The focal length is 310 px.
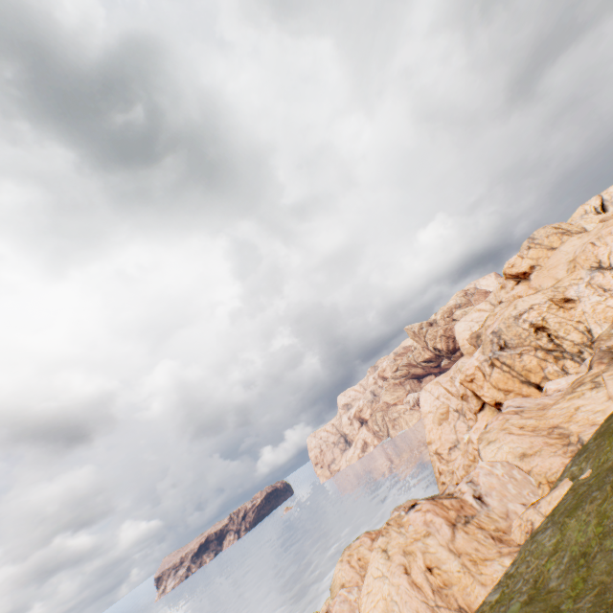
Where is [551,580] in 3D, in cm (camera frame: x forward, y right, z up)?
(1437, 1147, -1286)

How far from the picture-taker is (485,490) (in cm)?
2516

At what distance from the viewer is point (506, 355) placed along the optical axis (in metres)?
51.3

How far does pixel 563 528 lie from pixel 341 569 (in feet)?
118

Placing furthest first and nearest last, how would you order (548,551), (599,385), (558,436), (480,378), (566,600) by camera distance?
(480,378) → (599,385) → (558,436) → (548,551) → (566,600)

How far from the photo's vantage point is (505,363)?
169 ft

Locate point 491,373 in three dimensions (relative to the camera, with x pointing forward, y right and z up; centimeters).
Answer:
(5394, 3262, -1171)

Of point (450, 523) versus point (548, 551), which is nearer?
point (548, 551)

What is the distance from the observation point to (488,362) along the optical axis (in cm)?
5425

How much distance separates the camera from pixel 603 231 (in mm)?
47625

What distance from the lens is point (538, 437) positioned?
95.2 feet

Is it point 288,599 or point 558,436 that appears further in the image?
point 288,599

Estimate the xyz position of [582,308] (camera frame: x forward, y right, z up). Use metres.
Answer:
(46.97, 42.35, -0.37)

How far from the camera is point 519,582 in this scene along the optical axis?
16453 millimetres

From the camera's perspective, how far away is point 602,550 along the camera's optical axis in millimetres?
12977

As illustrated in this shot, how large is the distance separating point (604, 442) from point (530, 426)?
9984 millimetres

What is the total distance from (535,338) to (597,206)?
45418 mm

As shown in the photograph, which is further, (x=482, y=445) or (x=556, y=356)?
(x=556, y=356)

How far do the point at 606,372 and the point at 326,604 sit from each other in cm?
5269

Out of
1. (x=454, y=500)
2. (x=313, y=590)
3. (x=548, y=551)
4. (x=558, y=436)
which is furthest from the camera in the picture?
(x=313, y=590)

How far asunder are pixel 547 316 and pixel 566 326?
273cm

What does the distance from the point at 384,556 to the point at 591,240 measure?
5527cm

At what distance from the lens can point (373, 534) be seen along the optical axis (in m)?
46.1
